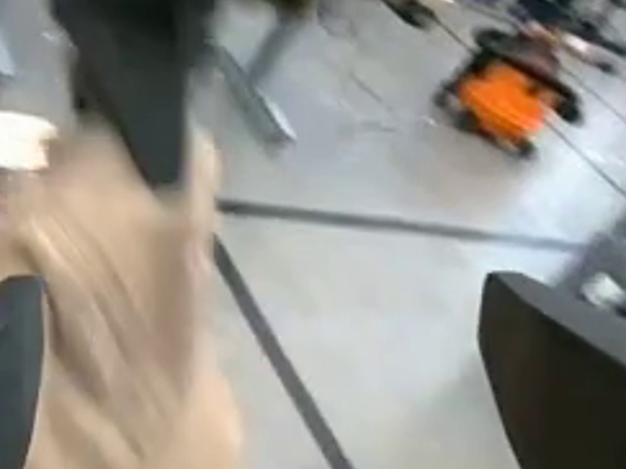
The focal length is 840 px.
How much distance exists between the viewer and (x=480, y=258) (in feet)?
11.70

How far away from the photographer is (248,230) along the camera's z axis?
2719 millimetres

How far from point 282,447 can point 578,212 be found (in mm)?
3063

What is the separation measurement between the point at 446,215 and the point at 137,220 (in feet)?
11.51

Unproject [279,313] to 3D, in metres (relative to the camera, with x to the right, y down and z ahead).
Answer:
(-0.110, 0.227, 2.480)

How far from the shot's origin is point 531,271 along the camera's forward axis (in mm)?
3773

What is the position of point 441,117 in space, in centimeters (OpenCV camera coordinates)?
(68.1, -65.0, 468.9)

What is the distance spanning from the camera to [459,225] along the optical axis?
3.70m

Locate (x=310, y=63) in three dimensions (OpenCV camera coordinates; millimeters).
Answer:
(-26, -868, 4196)

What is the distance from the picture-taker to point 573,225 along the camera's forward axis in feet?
14.65

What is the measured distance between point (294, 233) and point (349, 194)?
1.711 feet

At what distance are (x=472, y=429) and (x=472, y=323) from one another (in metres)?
0.57

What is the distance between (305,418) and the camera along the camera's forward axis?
7.233 ft

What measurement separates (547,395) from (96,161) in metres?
0.21

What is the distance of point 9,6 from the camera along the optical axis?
2.87 meters

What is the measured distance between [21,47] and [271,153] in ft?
3.40

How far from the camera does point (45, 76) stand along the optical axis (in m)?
2.66

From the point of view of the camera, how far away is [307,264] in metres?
2.77
